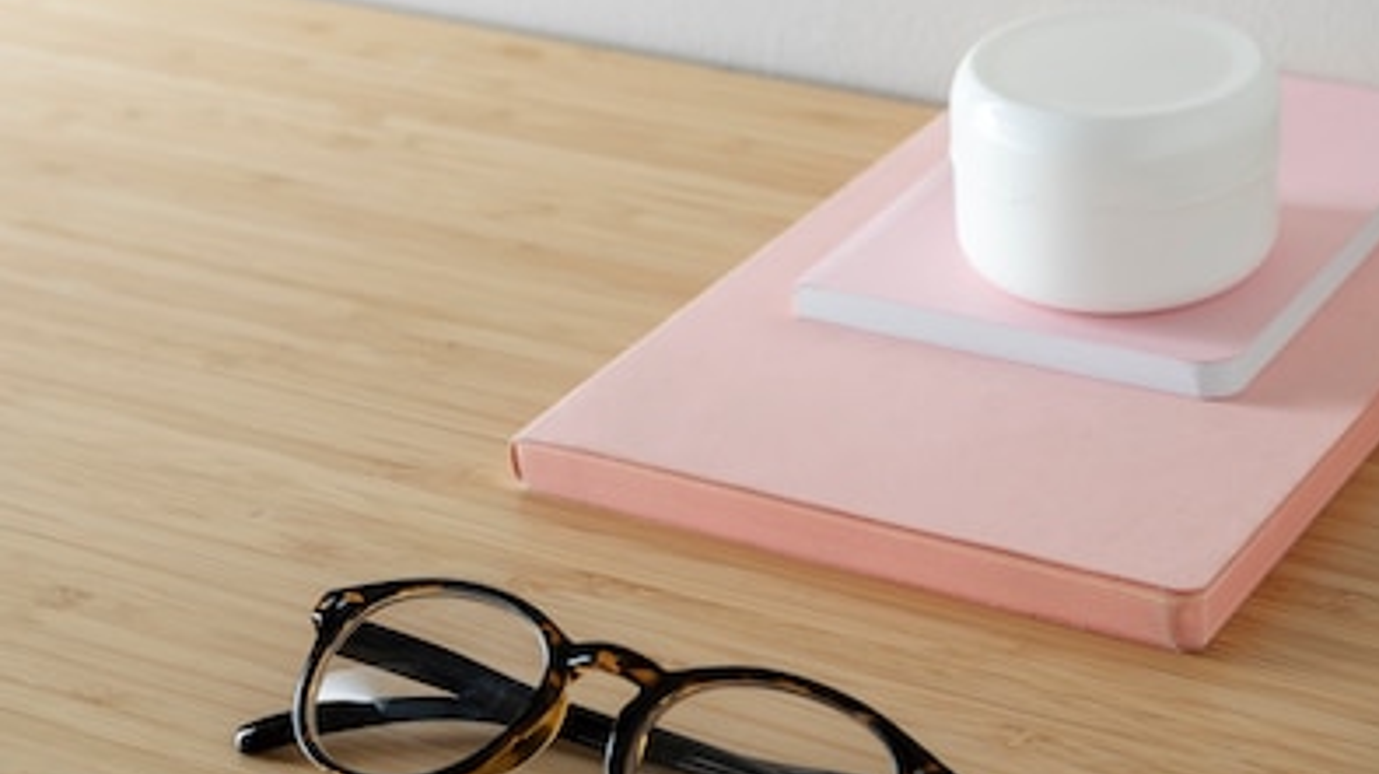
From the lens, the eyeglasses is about 80.3 centimeters away.
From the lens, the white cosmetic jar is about 87.5 centimeters away.
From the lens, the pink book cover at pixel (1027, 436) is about 87.9 centimeters away.
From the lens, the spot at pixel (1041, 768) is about 80.3 centimeters away.
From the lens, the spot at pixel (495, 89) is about 108.2 centimeters away.
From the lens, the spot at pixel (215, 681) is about 83.2 centimeters away.
